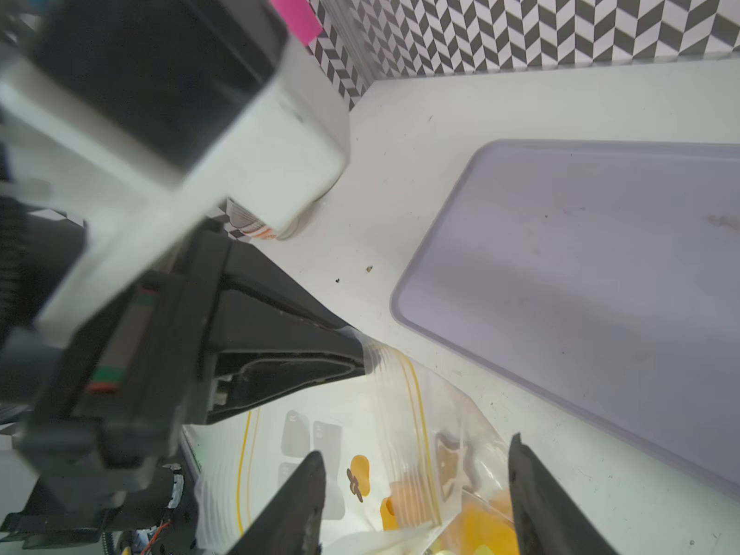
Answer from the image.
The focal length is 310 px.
Give the lateral move that would center the gripper on the smooth lilac tray @ [613, 270]. [cm] Roughly is fine. Answer: right: 20
How far forward of the tool tip is the smooth lilac tray @ [613, 270], along the tool axis? [cm] Roughly is fine. Just the number. Answer: 20
